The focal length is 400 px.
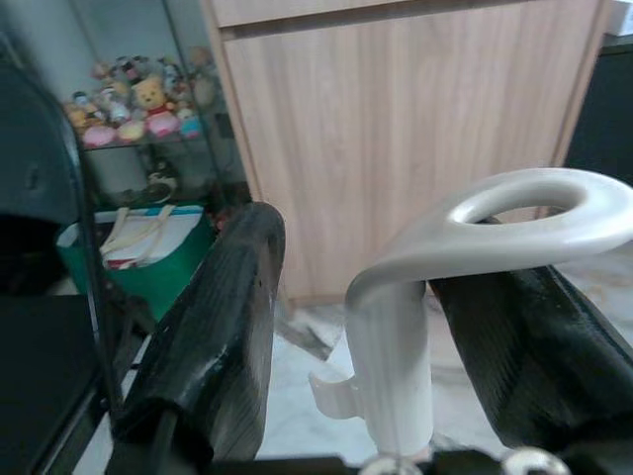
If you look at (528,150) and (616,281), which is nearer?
(528,150)

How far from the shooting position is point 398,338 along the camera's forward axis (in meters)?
0.096

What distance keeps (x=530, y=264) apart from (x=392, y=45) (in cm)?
62.3

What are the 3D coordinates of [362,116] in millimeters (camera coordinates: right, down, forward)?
(73, -202, 682)

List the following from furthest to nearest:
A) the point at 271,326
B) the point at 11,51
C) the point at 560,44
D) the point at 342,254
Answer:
the point at 11,51, the point at 342,254, the point at 560,44, the point at 271,326

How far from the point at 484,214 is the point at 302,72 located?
621 mm

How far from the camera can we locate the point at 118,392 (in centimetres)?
51.2

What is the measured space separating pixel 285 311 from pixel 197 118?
524 mm

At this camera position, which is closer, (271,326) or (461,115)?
(271,326)

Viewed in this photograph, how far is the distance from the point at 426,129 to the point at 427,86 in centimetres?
7.5

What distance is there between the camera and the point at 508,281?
6.4cm

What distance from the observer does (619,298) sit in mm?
967

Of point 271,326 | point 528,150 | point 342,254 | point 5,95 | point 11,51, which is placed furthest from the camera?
point 11,51

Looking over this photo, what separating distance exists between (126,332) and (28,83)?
32.0 centimetres

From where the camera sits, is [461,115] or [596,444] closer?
[596,444]

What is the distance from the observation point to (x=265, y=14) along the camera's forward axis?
22.96 inches

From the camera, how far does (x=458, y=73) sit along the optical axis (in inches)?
24.76

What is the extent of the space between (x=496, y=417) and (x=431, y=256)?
3.3 cm

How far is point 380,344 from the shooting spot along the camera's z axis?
98mm

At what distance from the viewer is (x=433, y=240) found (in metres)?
0.074

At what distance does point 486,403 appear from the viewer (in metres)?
0.081

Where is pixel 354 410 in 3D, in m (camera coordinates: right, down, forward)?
(0.010, 0.052, 0.119)

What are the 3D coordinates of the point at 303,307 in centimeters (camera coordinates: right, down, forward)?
(-4.2, 18.6, 103.1)
